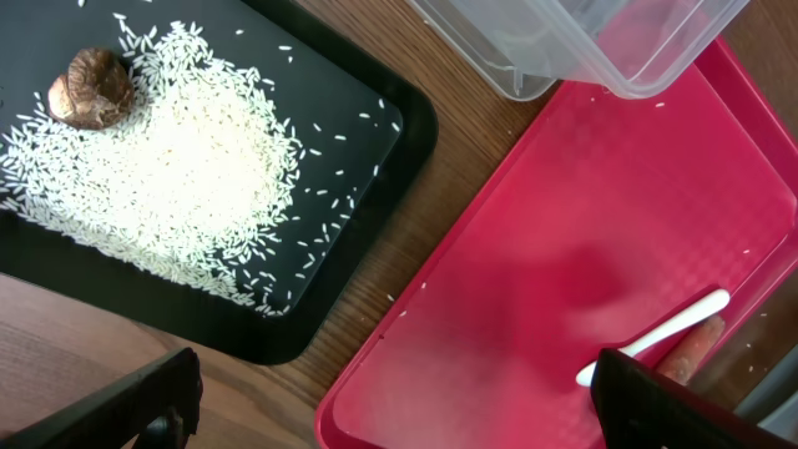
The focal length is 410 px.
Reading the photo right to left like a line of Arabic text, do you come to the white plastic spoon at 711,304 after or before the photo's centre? before
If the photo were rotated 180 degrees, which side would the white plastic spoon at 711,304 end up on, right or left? left
